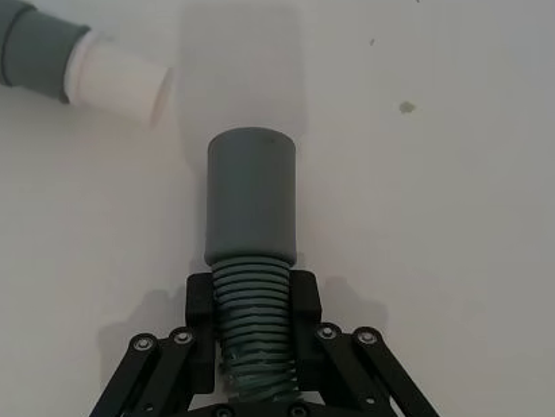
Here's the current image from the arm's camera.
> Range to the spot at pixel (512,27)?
175 millimeters
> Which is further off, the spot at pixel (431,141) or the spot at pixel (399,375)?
the spot at pixel (431,141)
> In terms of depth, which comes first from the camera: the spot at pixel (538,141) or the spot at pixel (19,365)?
the spot at pixel (19,365)
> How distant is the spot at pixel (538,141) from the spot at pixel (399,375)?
83 millimeters
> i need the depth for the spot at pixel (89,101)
137 millimeters
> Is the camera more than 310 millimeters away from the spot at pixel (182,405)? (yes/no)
no
